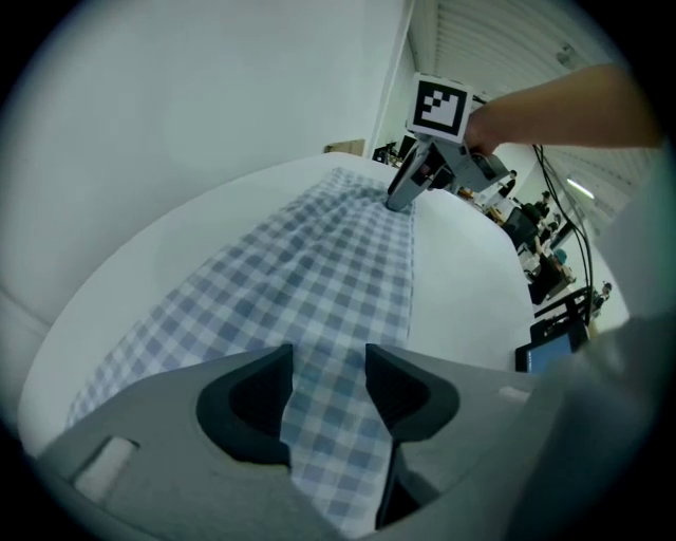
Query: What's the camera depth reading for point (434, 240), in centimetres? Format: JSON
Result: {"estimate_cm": 20.3}
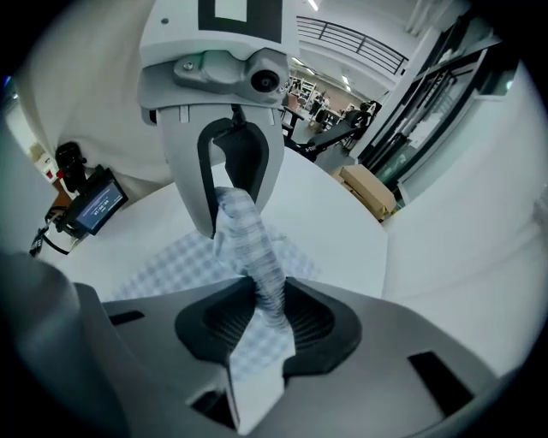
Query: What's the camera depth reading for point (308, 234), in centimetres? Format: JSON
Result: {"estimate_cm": 30.1}
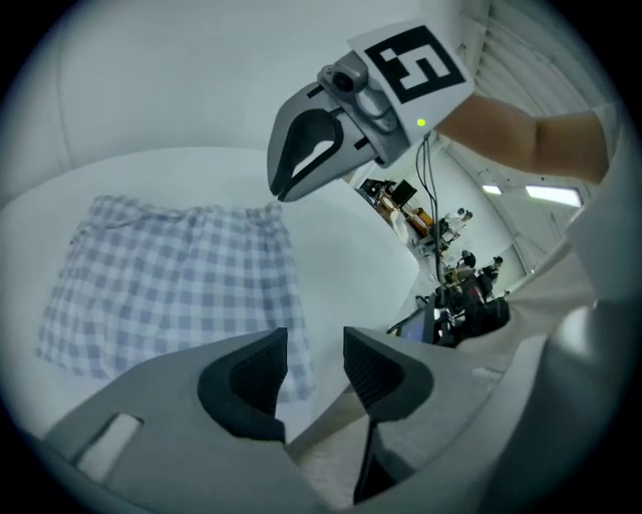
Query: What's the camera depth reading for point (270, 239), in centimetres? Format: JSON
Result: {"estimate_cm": 20.6}
